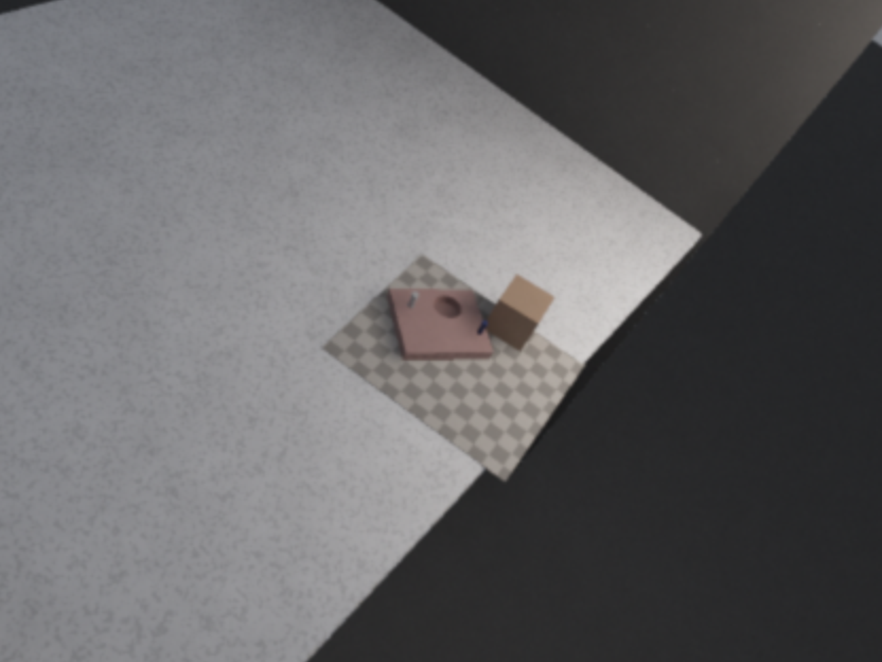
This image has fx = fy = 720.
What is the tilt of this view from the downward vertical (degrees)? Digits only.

43

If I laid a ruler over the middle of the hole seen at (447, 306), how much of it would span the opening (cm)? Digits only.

3.7

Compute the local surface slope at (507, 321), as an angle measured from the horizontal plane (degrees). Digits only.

89

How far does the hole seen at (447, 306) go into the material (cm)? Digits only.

1.3

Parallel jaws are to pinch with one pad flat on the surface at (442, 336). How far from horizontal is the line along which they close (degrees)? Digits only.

90

